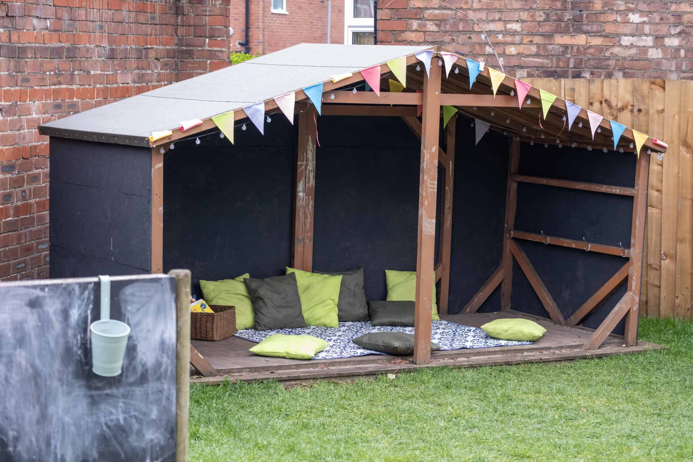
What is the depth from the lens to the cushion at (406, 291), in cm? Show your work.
Edge pixels: (386, 294), (435, 294)
Actual span across the view: about 31.4 cm
Span in the image = 435 - 386 = 49 px
Focal length: about 1590 px
Distance from the camera = focal length * actual span / span in the image = 1590 * 31.4 / 49 = 1018.9 cm
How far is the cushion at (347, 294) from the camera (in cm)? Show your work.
Edge pixels: (341, 271), (347, 321)
Actual span across the view: about 31.8 cm
Span in the image = sqrt((347 - 341)^2 + (321 - 271)^2) = 50 px
Distance from the camera = focal length * actual span / span in the image = 1590 * 31.8 / 50 = 1011.2 cm
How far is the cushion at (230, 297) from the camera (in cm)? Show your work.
Edge pixels: (229, 279), (236, 329)
Actual span across the view: about 30.5 cm
Span in the image = sqrt((236 - 229)^2 + (329 - 279)^2) = 50 px
Distance from the camera = focal length * actual span / span in the image = 1590 * 30.5 / 50 = 969.9 cm
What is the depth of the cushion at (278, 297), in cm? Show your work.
Edge pixels: (269, 277), (280, 329)
Actual span across the view: about 32.3 cm
Span in the image = sqrt((280 - 269)^2 + (329 - 277)^2) = 53 px
Distance from the camera = focal length * actual span / span in the image = 1590 * 32.3 / 53 = 969.0 cm
